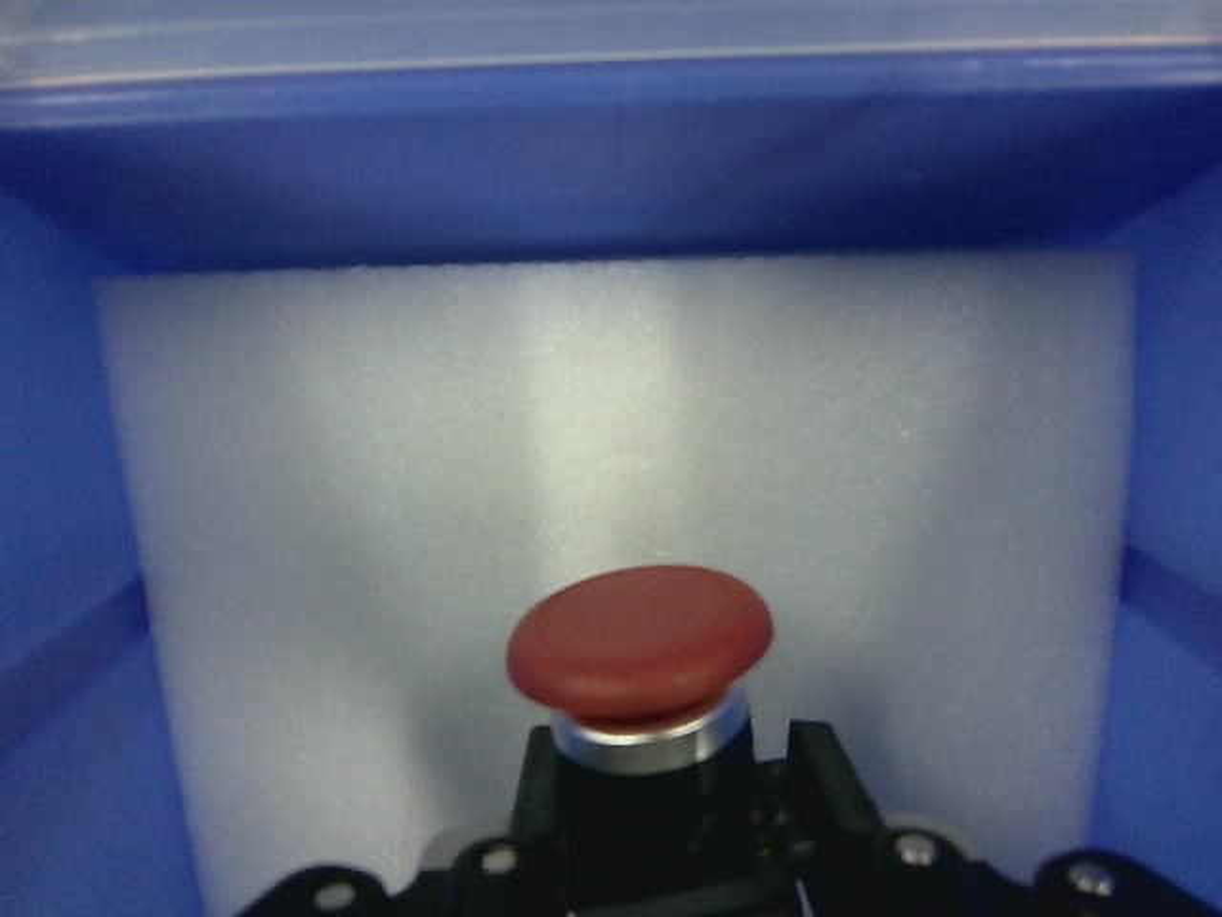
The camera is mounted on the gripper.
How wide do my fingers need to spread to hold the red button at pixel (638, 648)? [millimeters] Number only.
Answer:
40
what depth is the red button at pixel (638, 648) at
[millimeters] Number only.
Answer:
130
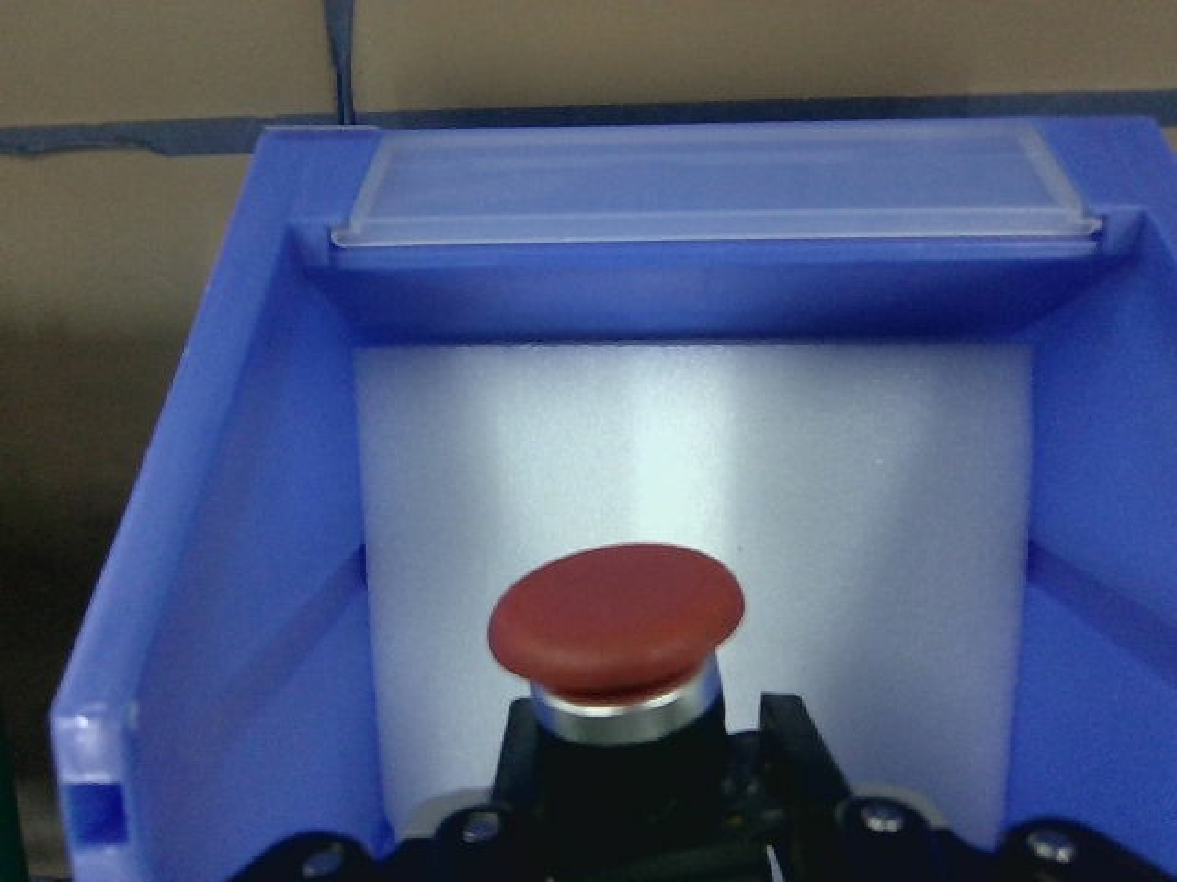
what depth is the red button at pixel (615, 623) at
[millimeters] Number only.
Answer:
129
